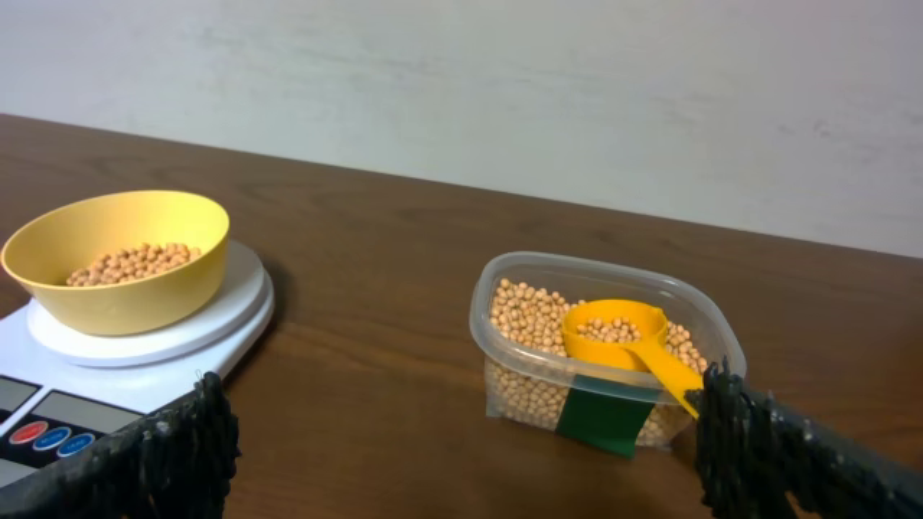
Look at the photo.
Question: to reach the yellow scoop at (642, 355) do the jaws go right?
a. Yes
b. No
Answer: a.

Question: Is the pale-yellow bowl at (104, 224) further left than the gripper is?
a. No
b. Yes
Answer: b.

Question: Figure out whether the scale at (84, 382) lies left or right of the hand.
a. left
b. right
Answer: a.

Question: From this vantage point, how far off is the scale at (84, 382)?
a. 27 centimetres
b. 12 centimetres
Answer: a.

Question: How much does the wrist need to advance for the fingertips to be even with the pale-yellow bowl at (104, 224)?
a. 23 centimetres
b. 11 centimetres
c. 103 centimetres
d. 48 centimetres
Answer: a.

